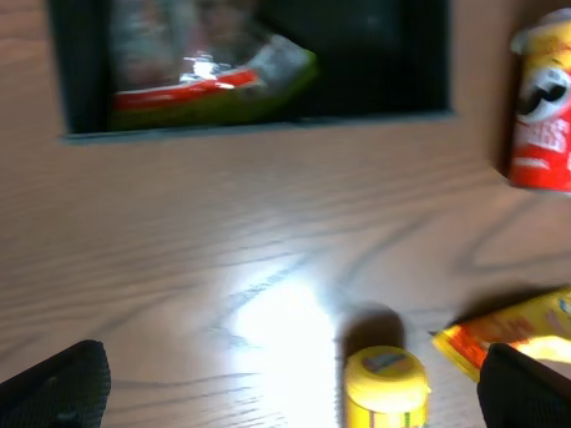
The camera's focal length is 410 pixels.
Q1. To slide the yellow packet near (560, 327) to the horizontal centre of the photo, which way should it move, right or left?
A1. left

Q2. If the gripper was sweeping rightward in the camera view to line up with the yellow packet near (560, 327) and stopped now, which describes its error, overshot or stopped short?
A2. stopped short

